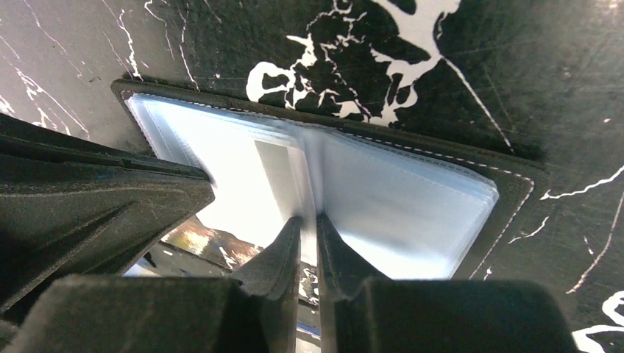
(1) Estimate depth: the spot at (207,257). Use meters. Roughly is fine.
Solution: 0.28 meters
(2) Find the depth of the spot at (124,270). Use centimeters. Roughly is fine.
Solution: 13 centimeters
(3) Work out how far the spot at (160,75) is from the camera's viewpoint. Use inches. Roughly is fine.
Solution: 5 inches
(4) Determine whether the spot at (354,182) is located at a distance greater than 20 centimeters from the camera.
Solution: nope
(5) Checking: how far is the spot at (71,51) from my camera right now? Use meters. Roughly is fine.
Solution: 0.13 meters
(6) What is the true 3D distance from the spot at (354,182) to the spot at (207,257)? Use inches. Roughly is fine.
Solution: 8 inches
